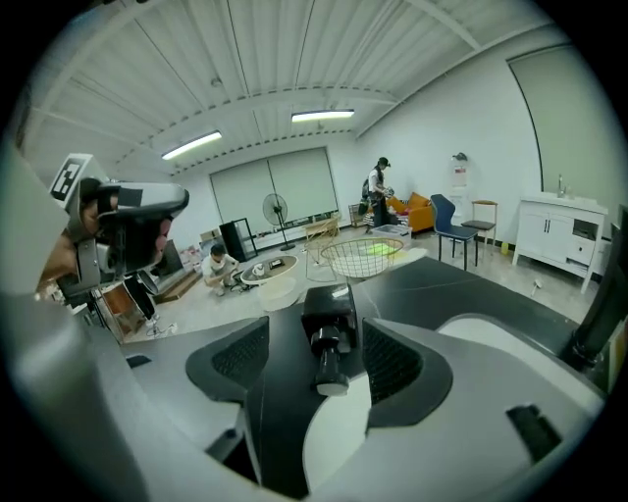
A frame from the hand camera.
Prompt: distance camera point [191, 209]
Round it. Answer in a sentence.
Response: It's about 3.5 meters away.

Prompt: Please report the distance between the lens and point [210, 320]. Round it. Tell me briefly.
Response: Close to 1.5 meters.

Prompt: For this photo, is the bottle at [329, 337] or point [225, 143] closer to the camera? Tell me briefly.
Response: Closer: the bottle at [329, 337]

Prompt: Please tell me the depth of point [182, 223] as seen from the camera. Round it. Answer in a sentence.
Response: That's 3.5 meters.

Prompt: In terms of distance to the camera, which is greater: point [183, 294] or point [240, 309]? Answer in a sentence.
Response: It's point [183, 294].

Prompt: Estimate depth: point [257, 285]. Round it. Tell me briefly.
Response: Roughly 2.1 meters from the viewpoint.

